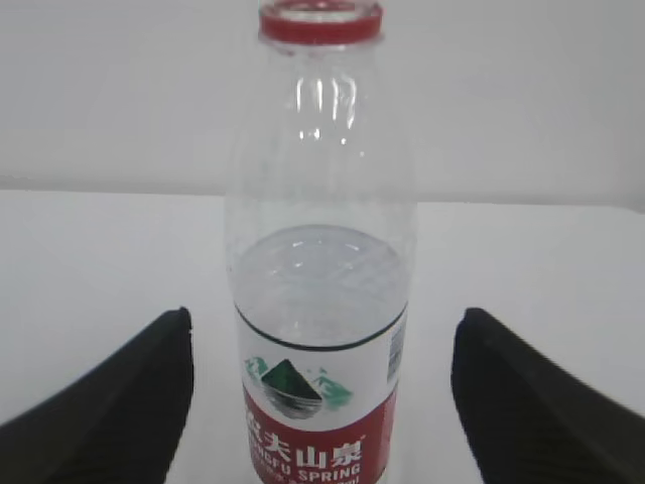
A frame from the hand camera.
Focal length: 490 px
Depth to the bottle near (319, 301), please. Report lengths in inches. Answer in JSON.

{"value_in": 5.7}

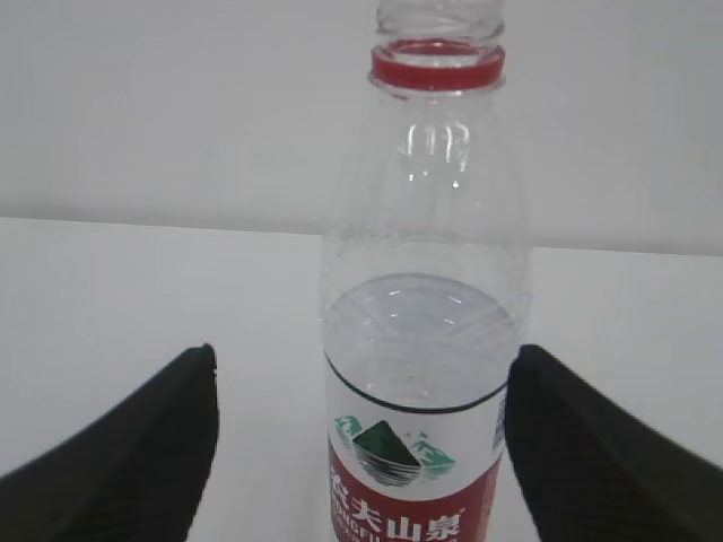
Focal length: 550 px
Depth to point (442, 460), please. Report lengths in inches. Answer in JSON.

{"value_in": 6.3}

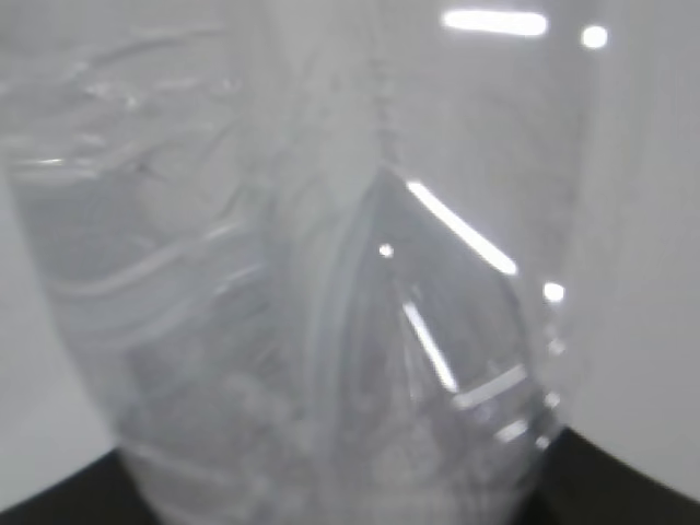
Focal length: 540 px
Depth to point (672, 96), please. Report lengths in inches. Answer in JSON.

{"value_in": 13.7}

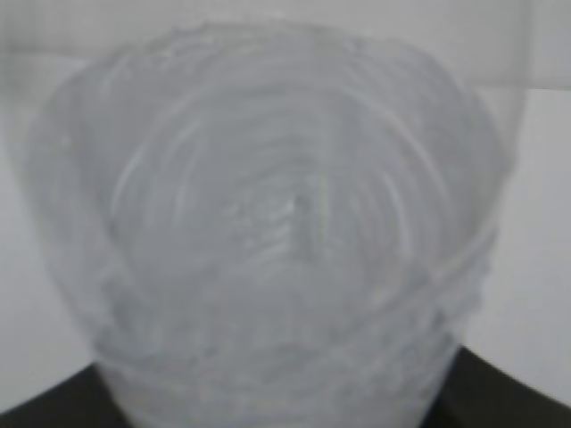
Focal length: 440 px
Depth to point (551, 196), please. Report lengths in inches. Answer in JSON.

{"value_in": 11.7}

